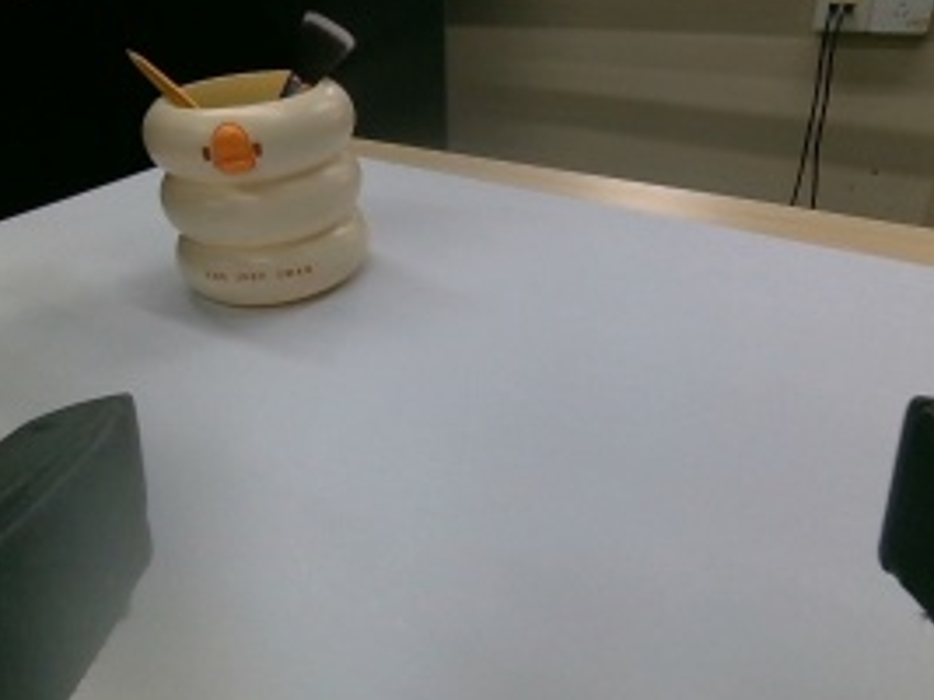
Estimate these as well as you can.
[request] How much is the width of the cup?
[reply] About 95 mm.
